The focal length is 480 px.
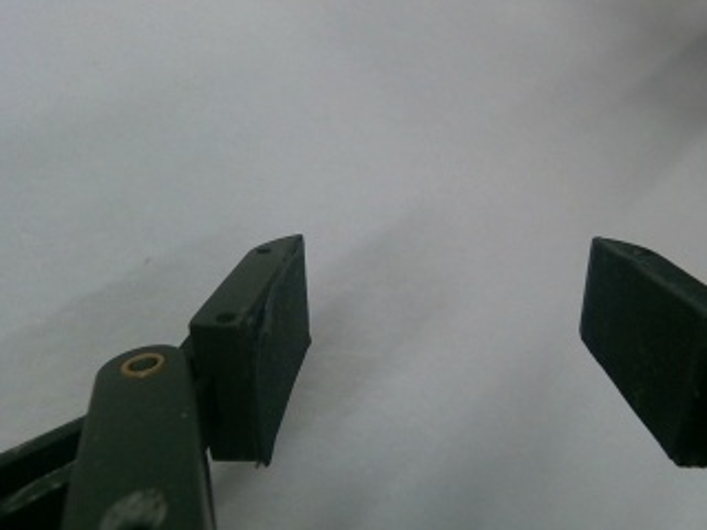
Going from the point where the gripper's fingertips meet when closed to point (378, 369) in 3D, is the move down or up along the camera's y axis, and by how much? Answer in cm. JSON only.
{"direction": "down", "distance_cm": 2.7}

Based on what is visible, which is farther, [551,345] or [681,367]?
[551,345]

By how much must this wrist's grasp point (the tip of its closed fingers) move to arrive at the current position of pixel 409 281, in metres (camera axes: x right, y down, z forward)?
(-0.003, 0.003, 0.039)

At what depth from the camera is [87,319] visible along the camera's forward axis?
122mm

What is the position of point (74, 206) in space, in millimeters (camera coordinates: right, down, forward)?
(-72, -15, 132)

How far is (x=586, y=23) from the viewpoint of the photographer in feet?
0.782

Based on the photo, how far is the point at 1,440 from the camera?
10.8cm

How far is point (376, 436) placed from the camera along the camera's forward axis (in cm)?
12.8

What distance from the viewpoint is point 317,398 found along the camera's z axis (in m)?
0.128

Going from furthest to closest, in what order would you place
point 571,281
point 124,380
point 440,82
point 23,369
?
point 440,82 → point 571,281 → point 23,369 → point 124,380

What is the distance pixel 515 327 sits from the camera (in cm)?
15.2

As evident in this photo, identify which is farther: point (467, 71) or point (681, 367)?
point (467, 71)

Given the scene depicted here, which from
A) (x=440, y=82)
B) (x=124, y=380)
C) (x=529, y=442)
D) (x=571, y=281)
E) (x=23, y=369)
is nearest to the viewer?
(x=124, y=380)

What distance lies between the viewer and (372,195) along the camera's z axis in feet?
0.519

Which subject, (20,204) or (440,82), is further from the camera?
(440,82)

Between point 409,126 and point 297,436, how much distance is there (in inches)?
4.44

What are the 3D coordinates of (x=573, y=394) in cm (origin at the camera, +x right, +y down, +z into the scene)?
(7.1, 4.2, 14.8)

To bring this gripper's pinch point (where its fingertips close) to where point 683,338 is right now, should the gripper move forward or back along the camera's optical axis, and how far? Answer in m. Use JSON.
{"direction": "back", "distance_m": 0.041}

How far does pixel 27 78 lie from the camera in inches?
5.63

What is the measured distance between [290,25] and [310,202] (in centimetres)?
7.5

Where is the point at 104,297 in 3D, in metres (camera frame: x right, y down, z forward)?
(-0.061, 0.008, 0.125)

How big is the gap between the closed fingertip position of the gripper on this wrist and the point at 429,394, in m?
0.043

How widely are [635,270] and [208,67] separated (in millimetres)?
142

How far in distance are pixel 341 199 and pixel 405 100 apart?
54 millimetres

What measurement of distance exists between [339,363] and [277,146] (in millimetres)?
72

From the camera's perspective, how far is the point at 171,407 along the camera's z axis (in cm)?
6.0

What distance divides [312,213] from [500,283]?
66 millimetres
